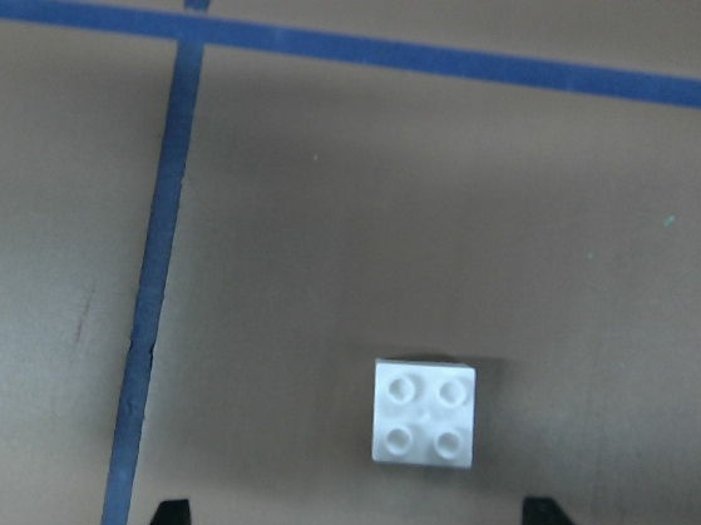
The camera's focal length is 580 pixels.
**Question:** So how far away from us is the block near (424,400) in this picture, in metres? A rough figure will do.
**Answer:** Looks like 0.19 metres.

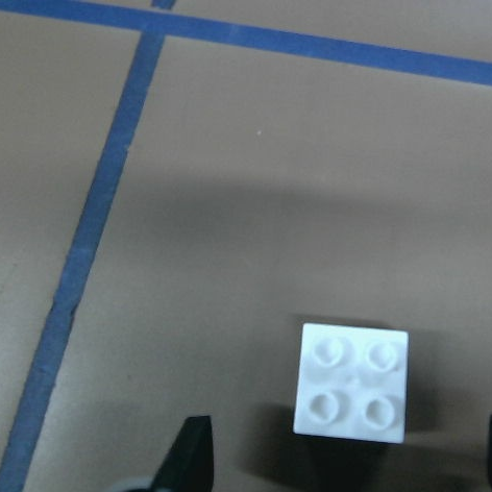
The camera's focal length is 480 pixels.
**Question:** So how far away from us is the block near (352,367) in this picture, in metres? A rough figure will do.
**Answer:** Looks like 0.15 metres.

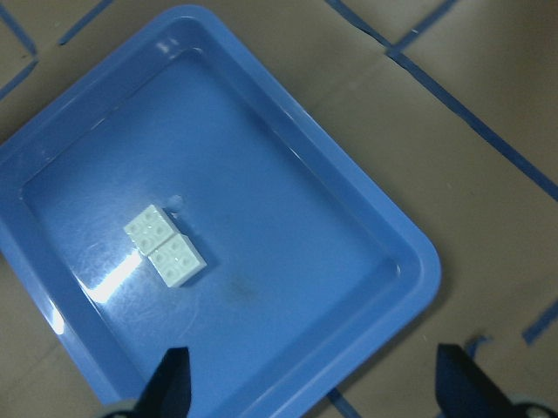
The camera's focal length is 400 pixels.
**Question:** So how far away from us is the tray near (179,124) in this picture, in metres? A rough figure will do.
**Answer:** Looks like 0.37 metres.

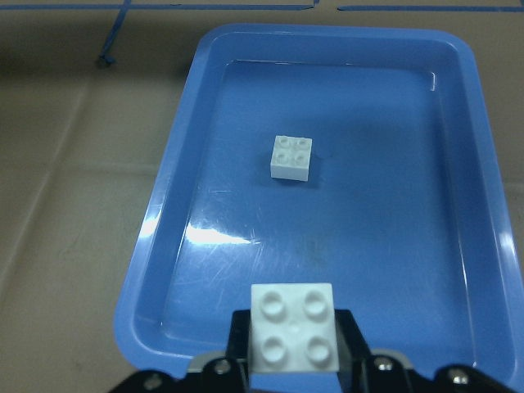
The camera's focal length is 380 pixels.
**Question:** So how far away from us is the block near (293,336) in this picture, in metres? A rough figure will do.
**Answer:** Looks like 0.14 metres.

